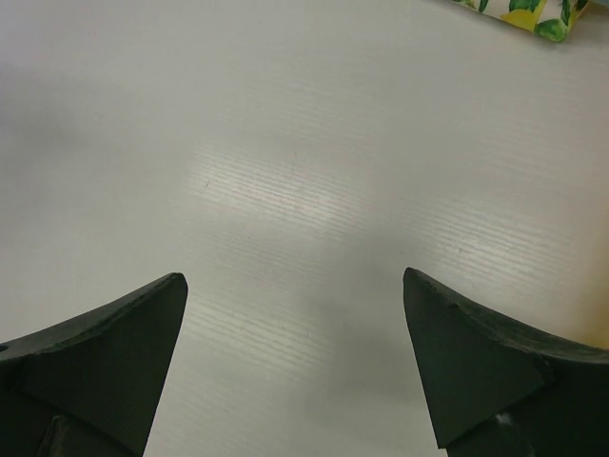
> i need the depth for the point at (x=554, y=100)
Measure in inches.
8.1 in.
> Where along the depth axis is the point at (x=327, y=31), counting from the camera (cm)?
24.8 cm.
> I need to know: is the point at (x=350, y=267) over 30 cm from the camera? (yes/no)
No.
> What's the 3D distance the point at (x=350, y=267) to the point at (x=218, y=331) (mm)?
100 mm.
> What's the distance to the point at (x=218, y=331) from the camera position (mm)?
253 mm.
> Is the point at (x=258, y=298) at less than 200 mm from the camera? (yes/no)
No.
